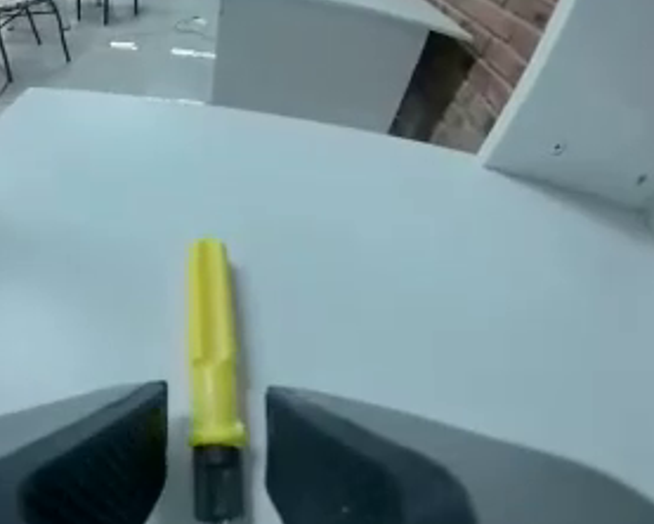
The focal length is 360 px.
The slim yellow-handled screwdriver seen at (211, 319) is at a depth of 0.12 m.
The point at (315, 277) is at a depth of 0.16 m.
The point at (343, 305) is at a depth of 0.16 m.
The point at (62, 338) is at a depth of 0.11 m.
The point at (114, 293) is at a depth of 0.13 m.
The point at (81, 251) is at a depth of 0.13 m.
